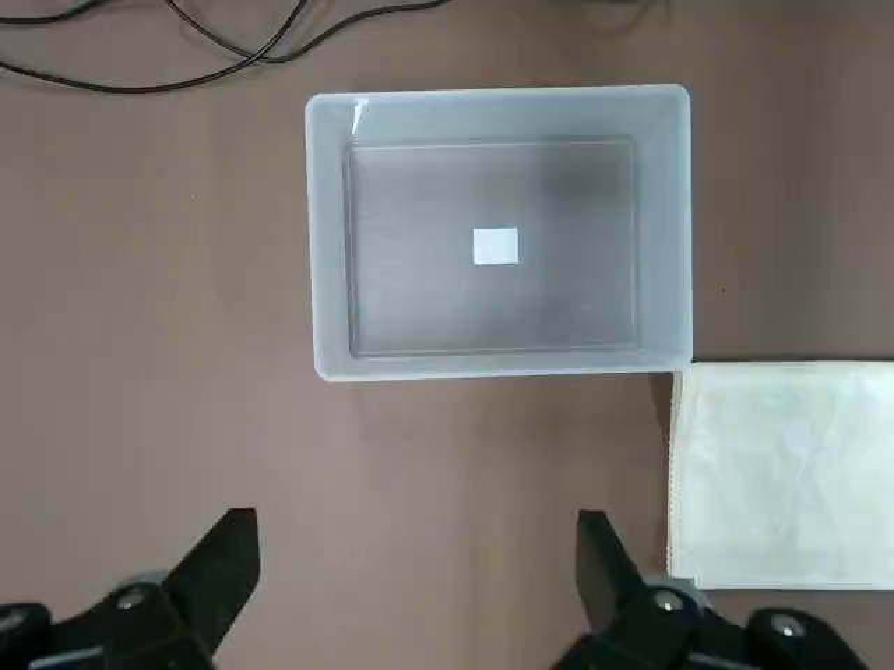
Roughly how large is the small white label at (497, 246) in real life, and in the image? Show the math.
True span ≈ 4.6 cm
Opposite edges: (472, 246), (517, 246)
Apparent span = 517 - 472 = 45 px
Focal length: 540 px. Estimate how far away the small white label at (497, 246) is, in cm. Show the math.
Distance = focal length · true span / apparent span = 540 · 4.6 / 45 = 55.2 cm
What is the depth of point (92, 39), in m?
0.546
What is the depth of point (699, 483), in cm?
56.2
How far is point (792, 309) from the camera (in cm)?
55.9
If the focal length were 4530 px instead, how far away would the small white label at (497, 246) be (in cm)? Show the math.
Distance = focal length · true span / apparent span = 4530 · 4.6 / 45 = 463.1 cm
